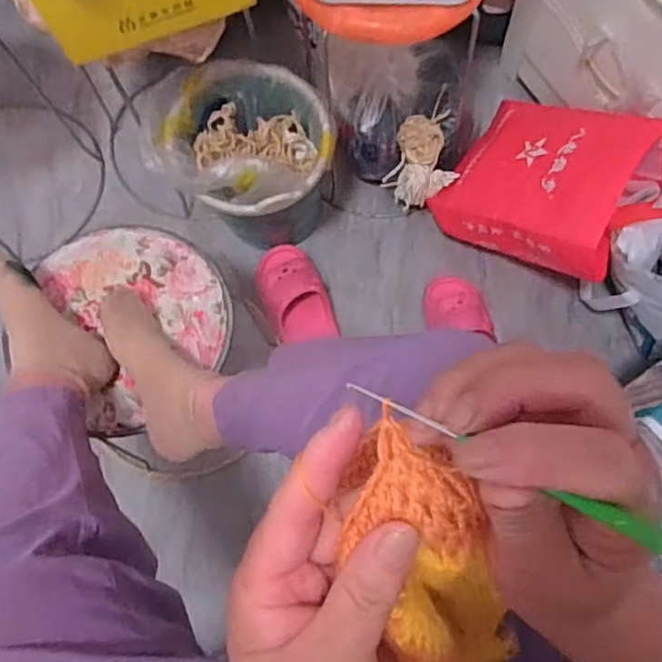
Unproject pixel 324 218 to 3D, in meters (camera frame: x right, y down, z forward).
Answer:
(-0.004, -0.215, 1.208)

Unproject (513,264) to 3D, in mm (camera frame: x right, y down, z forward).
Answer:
(349, -121, 1113)

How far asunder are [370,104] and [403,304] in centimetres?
36.2

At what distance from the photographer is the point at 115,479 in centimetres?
108.6

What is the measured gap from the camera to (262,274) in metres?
1.118

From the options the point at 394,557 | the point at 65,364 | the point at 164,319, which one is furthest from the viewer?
the point at 164,319

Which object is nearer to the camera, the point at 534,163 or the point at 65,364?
the point at 65,364

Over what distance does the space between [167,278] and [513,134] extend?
0.634 metres

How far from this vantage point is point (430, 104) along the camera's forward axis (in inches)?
45.38

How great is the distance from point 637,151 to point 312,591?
0.880 meters

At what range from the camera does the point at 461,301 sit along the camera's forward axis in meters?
1.042

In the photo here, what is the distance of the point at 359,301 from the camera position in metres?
1.131

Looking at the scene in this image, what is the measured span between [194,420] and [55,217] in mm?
728

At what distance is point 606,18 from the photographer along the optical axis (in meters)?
0.973

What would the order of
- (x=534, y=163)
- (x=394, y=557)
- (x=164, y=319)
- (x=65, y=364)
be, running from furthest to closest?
(x=534, y=163), (x=164, y=319), (x=65, y=364), (x=394, y=557)

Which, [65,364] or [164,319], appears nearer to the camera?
[65,364]

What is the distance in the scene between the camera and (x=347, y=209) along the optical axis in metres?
1.214

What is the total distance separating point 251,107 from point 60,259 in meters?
0.393

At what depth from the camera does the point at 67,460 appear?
592 mm

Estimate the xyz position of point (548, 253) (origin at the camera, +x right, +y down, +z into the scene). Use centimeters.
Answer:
(35.2, -12.1, 94.0)

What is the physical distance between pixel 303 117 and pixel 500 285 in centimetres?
46.0

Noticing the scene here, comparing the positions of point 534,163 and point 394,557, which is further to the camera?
point 534,163

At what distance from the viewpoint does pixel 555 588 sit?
19.3 centimetres
